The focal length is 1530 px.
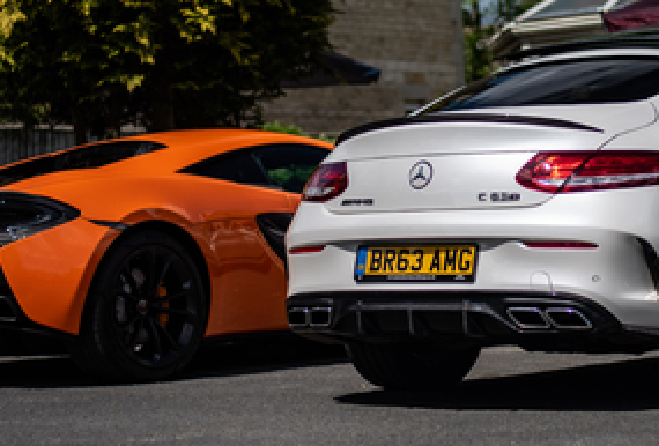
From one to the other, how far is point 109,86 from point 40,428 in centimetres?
1249

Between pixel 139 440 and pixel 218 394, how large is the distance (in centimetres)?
143

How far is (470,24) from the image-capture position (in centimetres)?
4925

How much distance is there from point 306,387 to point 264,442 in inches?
72.6

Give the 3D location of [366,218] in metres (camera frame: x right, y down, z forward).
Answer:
(0.16, -0.02, 6.42)

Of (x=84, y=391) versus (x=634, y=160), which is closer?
(x=634, y=160)

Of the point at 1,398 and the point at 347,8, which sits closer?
the point at 1,398

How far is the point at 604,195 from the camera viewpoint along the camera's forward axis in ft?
19.0

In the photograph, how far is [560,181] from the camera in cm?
588

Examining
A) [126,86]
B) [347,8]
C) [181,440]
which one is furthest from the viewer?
[347,8]

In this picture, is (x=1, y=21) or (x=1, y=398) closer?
(x=1, y=398)

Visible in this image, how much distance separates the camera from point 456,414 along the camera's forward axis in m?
6.27

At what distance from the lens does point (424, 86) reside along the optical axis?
32.6 metres

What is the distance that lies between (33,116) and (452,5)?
50.9 ft

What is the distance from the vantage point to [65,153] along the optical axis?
8.96 metres

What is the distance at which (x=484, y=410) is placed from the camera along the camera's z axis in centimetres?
639

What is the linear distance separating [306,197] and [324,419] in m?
1.09

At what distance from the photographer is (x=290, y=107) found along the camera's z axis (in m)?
29.2

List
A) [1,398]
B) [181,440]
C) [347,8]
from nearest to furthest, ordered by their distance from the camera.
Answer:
[181,440]
[1,398]
[347,8]

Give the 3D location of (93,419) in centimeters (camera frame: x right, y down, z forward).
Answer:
(-98, 81, 644)

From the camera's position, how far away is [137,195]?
789cm

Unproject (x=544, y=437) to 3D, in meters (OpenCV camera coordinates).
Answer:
(0.77, 0.77, 5.50)

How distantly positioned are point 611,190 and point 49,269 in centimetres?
296
